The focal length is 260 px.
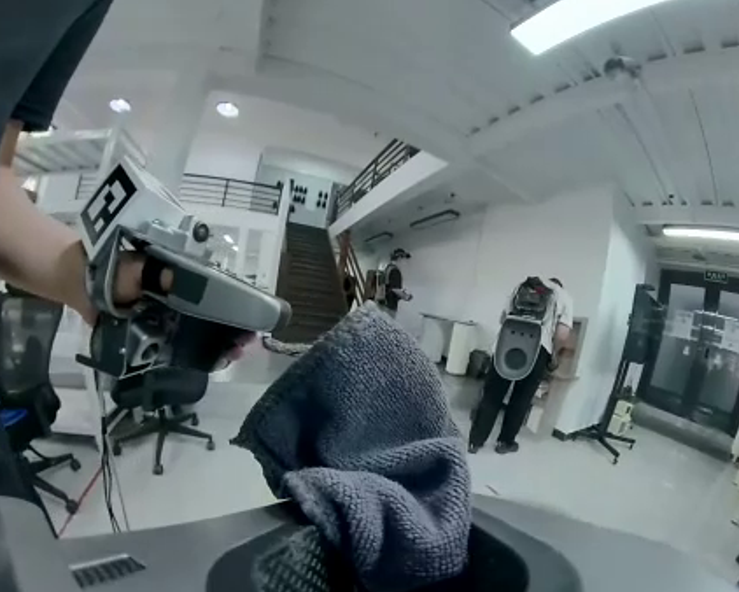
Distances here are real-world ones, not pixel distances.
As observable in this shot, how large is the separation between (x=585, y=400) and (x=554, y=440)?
0.626 meters

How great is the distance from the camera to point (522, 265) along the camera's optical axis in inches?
128.42

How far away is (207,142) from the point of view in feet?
23.536

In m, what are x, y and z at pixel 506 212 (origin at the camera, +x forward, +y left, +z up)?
(3.672, -1.979, 1.303)

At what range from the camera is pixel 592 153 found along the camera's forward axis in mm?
2076

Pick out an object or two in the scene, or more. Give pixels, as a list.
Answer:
- cloth (366, 449)

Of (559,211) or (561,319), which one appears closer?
(561,319)

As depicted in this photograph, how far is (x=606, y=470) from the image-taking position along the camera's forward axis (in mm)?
1541

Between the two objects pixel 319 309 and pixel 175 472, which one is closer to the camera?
pixel 175 472

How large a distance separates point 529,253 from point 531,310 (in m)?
1.823

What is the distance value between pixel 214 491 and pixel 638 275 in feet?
16.401

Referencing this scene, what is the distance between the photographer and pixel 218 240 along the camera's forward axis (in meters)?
7.162

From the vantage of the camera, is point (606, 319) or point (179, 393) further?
point (606, 319)

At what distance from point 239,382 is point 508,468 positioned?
2.389 m

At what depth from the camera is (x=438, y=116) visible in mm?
2450

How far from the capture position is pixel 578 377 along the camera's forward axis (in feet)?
7.230

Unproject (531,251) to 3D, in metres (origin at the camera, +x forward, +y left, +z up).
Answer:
(3.168, -2.082, 0.664)

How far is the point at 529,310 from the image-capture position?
1.769 metres
